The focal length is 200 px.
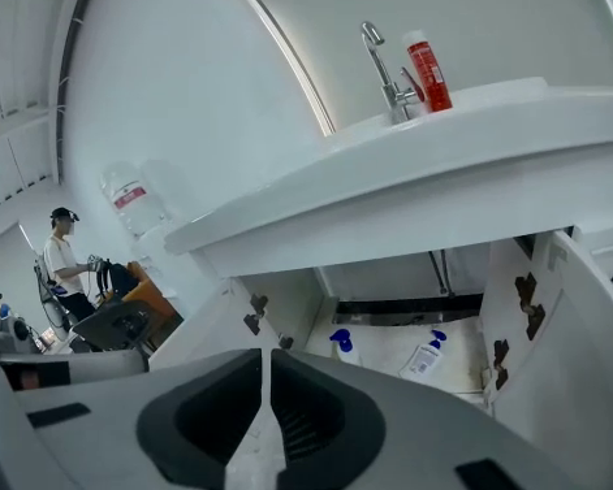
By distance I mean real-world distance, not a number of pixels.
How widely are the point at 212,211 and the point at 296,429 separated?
268mm

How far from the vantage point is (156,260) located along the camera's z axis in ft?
3.06

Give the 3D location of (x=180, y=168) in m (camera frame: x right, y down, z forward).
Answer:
(-0.656, -0.419, 0.875)

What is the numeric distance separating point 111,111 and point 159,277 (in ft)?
3.93

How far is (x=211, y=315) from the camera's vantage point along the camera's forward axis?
34.6 centimetres

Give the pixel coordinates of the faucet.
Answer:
(383, 68)

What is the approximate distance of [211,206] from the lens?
3.128ft

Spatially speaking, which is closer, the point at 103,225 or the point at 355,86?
the point at 355,86

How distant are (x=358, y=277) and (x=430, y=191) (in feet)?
2.37

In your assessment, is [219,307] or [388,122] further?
[388,122]

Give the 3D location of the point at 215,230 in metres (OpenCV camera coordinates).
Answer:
(-0.139, -0.023, 0.280)

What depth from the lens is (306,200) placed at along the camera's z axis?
0.706ft

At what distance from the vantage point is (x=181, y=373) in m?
0.06

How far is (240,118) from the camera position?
0.68 m

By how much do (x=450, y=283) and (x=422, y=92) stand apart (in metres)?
0.61

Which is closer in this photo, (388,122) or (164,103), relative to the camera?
(388,122)

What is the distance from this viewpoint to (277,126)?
0.66m

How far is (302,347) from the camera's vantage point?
668 millimetres

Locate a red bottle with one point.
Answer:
(426, 73)
